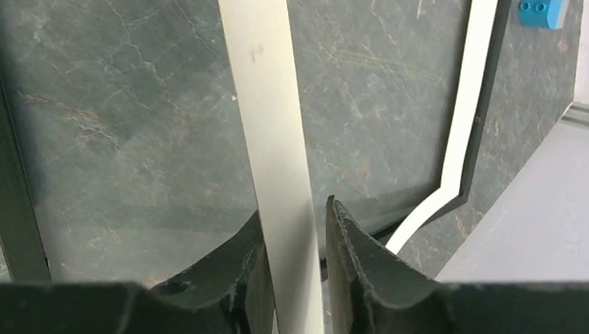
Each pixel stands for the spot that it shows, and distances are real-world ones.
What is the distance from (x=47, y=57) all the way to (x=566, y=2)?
0.495m

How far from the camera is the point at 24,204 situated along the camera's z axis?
198mm

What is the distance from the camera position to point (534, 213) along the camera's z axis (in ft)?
1.954

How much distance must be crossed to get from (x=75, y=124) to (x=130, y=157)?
0.033 meters

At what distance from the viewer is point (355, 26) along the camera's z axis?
0.299 meters

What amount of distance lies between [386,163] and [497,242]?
30.9 cm

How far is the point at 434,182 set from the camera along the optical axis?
453 millimetres

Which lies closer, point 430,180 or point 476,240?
point 430,180

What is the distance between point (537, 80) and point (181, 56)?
0.498 meters

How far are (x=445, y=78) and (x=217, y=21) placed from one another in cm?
25.0

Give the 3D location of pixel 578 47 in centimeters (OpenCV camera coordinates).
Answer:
(43.7, -18.3, 62.0)

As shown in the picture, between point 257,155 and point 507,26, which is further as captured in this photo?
point 507,26

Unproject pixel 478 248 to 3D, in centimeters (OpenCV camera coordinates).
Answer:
(26.3, 11.6, 58.6)

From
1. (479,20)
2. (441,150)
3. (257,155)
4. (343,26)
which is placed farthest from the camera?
(441,150)

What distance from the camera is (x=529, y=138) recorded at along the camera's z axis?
0.595m

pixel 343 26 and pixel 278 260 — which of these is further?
pixel 343 26

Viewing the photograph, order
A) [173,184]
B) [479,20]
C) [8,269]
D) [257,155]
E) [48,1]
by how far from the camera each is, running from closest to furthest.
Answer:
[257,155]
[48,1]
[8,269]
[173,184]
[479,20]

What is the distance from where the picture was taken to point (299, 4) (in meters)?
0.262

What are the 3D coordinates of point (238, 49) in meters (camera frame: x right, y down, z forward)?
(-0.013, -0.028, 0.101)

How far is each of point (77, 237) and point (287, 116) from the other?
165 millimetres

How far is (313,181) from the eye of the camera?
1.072 ft

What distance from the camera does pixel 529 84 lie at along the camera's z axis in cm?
52.9

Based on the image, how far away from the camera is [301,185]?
0.416ft
